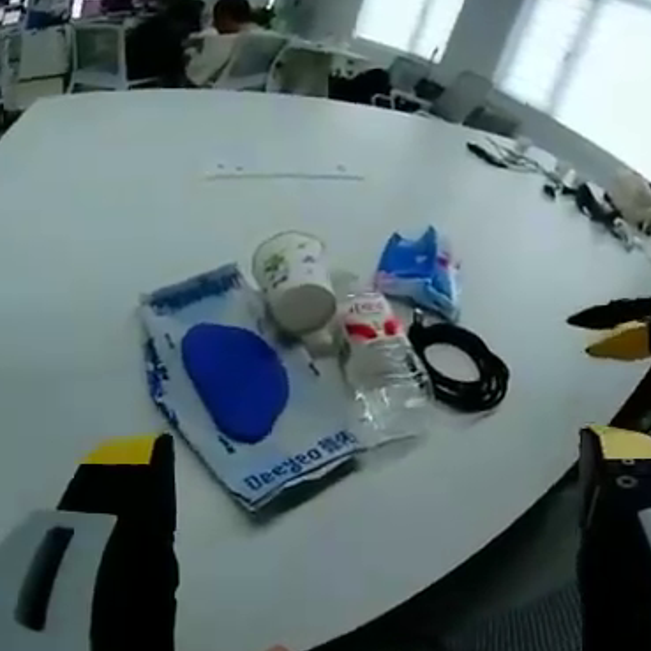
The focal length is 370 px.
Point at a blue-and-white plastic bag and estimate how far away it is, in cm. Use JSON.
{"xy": [240, 381], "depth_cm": 27.3}
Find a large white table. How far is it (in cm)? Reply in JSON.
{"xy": [80, 231], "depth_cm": 35.0}
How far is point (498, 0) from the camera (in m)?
2.351
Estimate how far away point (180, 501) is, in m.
0.194
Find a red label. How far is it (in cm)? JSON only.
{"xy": [369, 325], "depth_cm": 30.6}
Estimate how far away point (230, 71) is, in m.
1.775
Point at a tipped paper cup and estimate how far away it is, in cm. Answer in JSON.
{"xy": [295, 281], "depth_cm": 30.0}
